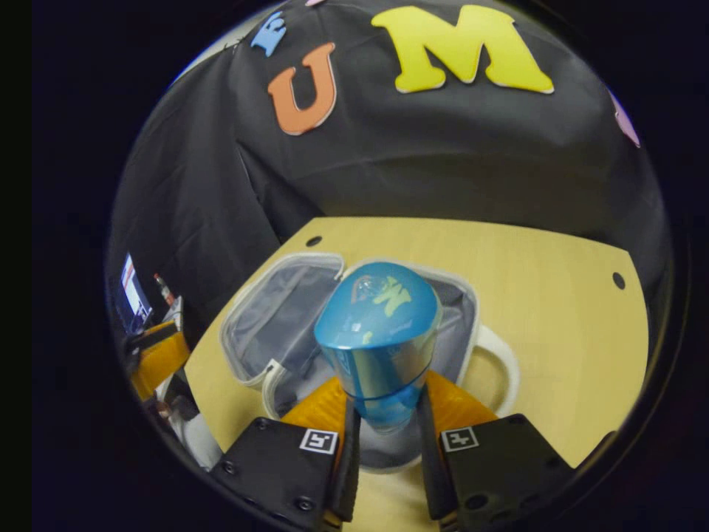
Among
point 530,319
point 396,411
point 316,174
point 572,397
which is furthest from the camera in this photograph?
point 316,174

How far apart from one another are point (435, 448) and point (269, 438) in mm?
60

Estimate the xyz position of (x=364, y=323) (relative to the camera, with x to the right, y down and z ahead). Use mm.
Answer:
(3, 19, 70)

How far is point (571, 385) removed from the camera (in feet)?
0.608

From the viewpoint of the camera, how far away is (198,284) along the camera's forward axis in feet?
2.890

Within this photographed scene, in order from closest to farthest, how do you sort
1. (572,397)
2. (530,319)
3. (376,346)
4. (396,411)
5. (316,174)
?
(376,346), (396,411), (572,397), (530,319), (316,174)

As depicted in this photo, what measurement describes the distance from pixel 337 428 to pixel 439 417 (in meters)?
0.043

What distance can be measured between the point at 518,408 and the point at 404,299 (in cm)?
29.4

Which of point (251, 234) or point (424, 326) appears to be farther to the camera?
point (251, 234)

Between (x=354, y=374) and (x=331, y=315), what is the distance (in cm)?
2.4

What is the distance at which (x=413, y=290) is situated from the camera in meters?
0.079

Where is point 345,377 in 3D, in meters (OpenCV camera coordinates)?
(-0.004, 0.044, 0.078)

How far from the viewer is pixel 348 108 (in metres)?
0.493

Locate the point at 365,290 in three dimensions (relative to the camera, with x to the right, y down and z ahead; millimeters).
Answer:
(4, 9, 79)

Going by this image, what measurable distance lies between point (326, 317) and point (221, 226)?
2.627 feet

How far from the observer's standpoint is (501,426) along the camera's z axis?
0.184 feet

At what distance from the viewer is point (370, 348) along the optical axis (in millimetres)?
65

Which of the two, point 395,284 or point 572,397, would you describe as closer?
point 395,284

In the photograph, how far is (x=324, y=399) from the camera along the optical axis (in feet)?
0.325

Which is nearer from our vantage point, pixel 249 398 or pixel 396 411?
pixel 396 411

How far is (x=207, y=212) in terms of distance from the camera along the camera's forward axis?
0.686 meters

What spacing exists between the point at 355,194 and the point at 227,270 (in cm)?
57.2

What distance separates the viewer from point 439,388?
10.3 centimetres
